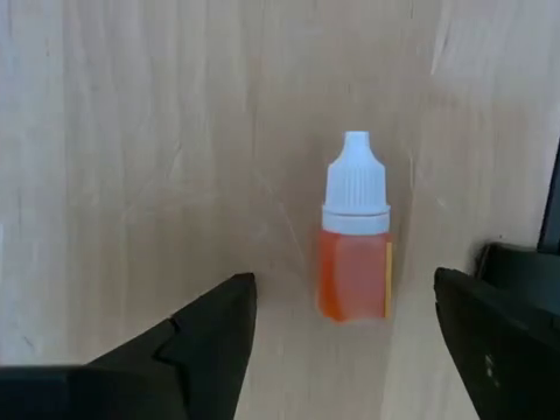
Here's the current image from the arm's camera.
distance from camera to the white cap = 9 centimetres.
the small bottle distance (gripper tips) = 2 centimetres.
